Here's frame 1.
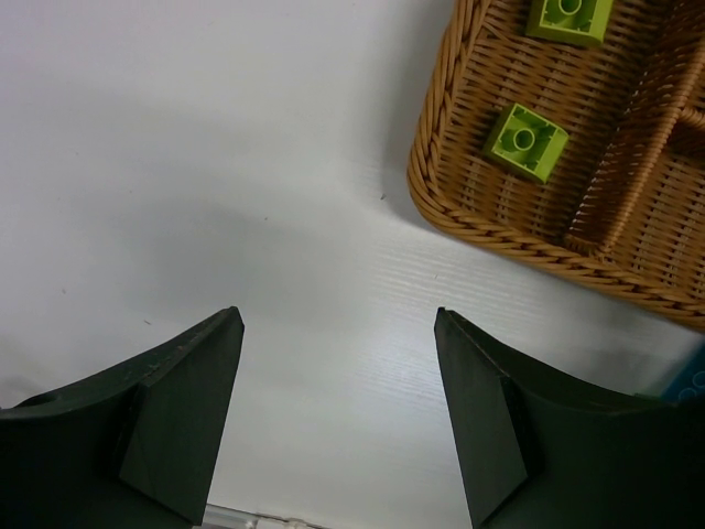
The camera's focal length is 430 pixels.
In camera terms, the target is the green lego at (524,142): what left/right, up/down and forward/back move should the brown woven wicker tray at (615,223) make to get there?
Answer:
Left: 4 centimetres, up: 5 centimetres, forward: 3 centimetres.
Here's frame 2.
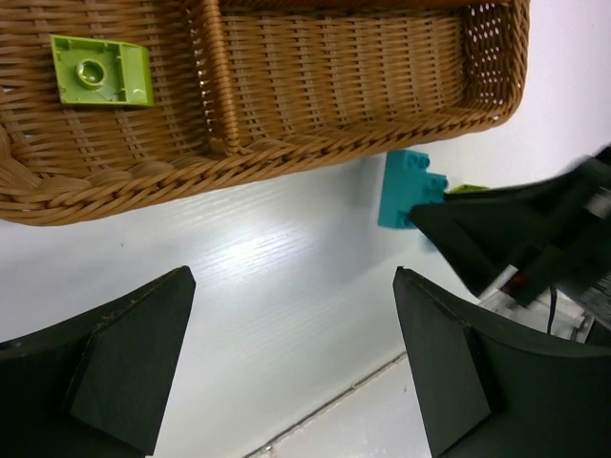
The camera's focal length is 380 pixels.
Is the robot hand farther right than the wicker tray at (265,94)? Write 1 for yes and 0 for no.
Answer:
1
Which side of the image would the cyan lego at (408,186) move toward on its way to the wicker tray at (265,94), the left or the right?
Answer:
Left.
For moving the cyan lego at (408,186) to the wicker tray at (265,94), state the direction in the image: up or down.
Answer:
Up.
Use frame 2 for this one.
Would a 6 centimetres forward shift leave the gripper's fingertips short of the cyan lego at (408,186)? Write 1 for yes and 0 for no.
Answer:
1
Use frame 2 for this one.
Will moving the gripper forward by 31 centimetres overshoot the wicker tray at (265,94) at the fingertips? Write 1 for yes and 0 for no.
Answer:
1
